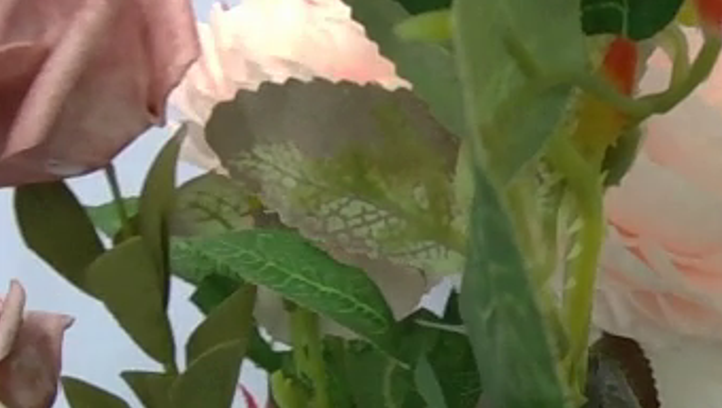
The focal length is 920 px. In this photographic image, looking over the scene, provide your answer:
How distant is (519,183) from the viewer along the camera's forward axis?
0.085 m

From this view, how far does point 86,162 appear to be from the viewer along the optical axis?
181mm

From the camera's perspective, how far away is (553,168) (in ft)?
0.305

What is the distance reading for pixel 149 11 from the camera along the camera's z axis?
18.2 cm

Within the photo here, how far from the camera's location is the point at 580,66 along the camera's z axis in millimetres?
85

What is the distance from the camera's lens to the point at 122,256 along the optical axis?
19.3 cm

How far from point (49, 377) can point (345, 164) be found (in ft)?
0.536

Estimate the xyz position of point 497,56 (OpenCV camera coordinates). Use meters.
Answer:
(0.012, -0.013, 0.080)

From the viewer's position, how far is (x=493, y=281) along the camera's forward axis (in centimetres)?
8.3

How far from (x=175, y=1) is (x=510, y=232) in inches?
4.63

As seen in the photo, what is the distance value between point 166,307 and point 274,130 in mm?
103

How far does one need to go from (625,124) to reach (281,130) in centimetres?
3.8

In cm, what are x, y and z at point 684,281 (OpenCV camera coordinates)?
(5.4, 1.3, 14.6)

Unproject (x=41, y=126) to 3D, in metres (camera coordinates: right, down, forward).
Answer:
(-0.052, -0.012, 0.168)

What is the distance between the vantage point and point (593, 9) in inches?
3.41

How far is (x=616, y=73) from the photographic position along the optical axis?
0.092 metres
